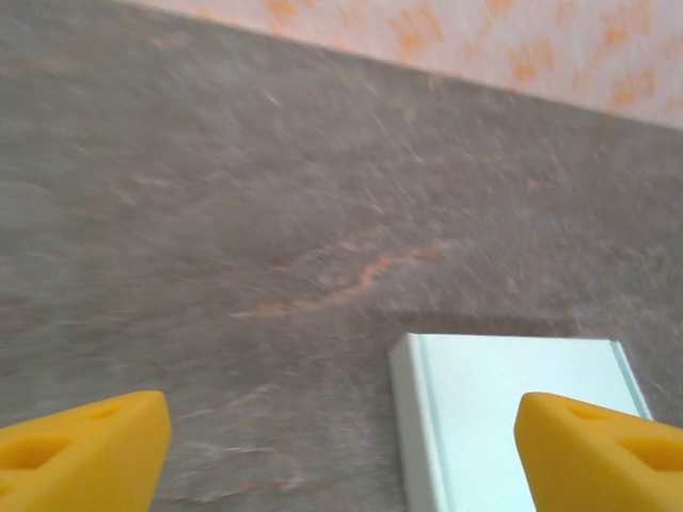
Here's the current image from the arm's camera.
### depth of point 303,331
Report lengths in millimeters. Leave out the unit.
274

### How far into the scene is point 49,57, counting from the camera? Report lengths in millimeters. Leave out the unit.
340

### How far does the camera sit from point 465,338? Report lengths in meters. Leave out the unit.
0.254

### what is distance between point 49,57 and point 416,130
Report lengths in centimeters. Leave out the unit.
32.4

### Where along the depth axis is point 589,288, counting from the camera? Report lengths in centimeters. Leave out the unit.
36.1

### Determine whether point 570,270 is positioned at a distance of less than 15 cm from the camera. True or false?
false

